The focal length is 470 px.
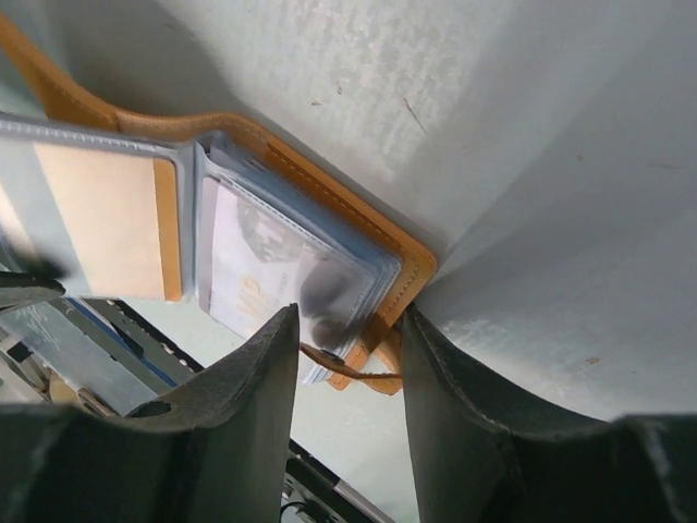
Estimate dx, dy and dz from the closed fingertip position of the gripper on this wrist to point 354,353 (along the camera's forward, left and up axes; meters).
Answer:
(0.013, -0.002, -0.015)

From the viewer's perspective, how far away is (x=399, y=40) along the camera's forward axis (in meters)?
0.094

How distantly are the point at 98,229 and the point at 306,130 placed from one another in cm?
8.4

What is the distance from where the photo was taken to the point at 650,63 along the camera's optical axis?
0.073 m

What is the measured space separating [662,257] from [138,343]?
349 millimetres

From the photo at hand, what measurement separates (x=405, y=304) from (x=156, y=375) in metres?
0.304

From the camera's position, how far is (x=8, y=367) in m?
0.963

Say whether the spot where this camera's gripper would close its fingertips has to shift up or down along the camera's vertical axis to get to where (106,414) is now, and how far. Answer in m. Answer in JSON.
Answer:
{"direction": "down", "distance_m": 0.198}

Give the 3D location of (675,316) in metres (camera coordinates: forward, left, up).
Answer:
(0.098, -0.070, -0.012)

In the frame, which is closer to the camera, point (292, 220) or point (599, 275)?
point (599, 275)

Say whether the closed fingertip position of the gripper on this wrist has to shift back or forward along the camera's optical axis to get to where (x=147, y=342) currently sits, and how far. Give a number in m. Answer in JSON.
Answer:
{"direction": "forward", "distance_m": 0.191}

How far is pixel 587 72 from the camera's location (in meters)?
0.079

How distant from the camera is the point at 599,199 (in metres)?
0.092

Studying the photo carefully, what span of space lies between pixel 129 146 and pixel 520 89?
10.3 cm

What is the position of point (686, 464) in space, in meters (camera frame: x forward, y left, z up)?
(0.030, -0.022, -0.013)

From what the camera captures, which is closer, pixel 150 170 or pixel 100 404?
pixel 150 170

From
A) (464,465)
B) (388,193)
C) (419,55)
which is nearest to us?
(464,465)

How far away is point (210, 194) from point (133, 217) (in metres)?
0.032

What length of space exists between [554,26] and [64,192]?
0.139 metres

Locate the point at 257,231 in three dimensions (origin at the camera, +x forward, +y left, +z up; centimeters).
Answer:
(14.2, 2.7, 0.9)

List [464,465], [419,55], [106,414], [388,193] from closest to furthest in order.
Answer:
[464,465], [419,55], [388,193], [106,414]

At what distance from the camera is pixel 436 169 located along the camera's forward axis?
4.29 inches

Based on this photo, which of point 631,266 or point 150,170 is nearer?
point 631,266

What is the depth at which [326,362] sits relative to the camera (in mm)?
161

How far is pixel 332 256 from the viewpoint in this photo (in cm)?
13.2

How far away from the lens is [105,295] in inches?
7.57

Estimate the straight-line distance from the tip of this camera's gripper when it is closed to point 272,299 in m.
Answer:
0.029
